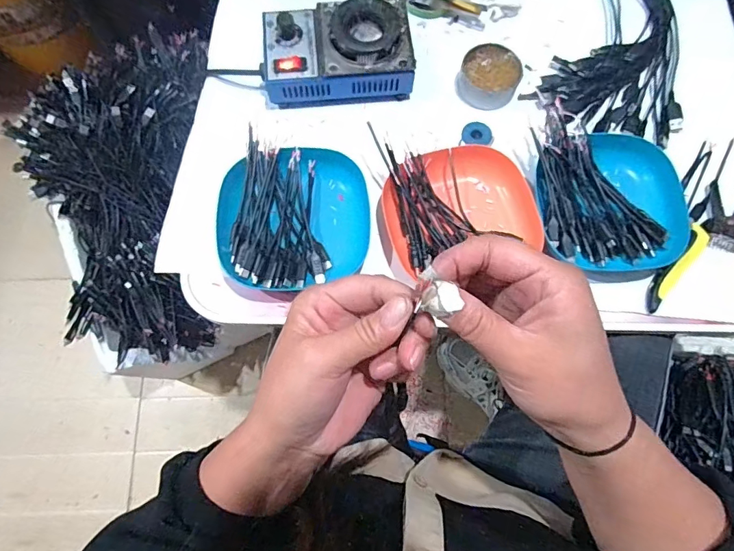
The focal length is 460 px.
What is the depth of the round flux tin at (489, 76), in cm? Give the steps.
Edge pixels: (489, 43), (489, 110)
Physical size ~ 7.3 cm
Size in the image = 110 - 43 = 67 px
Distance = focal length * physical size / size in the image = 460 * 7.3 / 67 = 50.1 cm
